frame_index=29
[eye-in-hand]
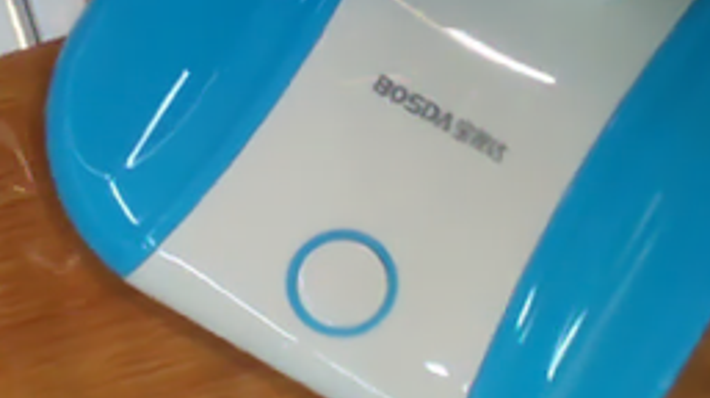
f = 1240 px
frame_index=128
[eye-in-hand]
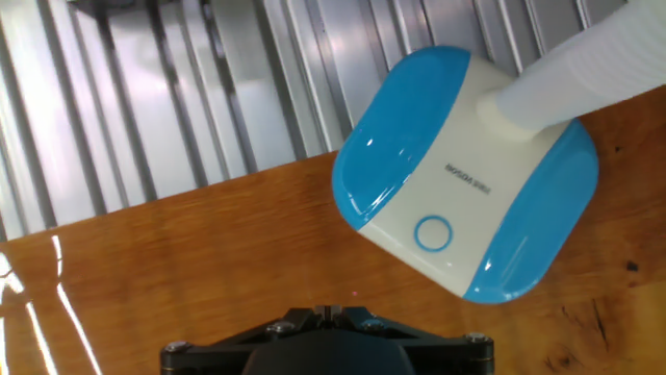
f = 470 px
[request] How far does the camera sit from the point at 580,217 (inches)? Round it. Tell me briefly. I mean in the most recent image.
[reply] The point at 580,217 appears at a camera distance of 14 inches.
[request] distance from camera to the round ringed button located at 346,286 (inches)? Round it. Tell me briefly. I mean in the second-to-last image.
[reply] The round ringed button located at 346,286 is at a depth of 11 inches.
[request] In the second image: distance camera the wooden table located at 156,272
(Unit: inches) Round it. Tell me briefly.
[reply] The depth of the wooden table located at 156,272 is 13 inches.
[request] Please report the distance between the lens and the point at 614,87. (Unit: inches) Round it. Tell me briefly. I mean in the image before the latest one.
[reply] Looking through the camera, the point at 614,87 is about 11 inches away.
